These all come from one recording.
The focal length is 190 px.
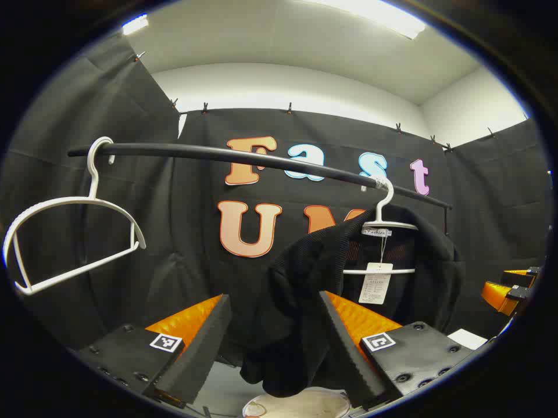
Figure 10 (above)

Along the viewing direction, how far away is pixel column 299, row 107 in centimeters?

113.0 centimetres

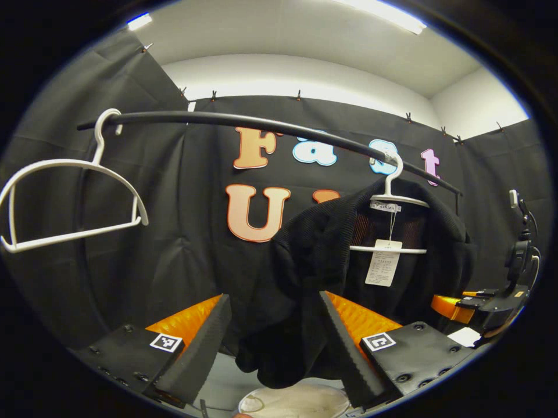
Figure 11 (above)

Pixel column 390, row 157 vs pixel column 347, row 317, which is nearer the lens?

pixel column 347, row 317

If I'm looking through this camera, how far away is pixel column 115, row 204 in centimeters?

47.9 centimetres

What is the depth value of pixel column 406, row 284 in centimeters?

22.7 centimetres

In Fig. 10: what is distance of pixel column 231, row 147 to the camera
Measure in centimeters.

98.8 centimetres

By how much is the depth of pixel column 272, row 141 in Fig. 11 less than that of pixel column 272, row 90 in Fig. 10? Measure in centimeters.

47.6 centimetres

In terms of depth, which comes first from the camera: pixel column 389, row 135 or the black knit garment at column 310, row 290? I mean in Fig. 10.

the black knit garment at column 310, row 290

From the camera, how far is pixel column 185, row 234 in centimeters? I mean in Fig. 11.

88.6 centimetres

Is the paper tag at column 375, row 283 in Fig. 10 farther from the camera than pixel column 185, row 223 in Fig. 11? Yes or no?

no

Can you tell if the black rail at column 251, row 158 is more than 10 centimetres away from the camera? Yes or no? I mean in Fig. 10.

yes

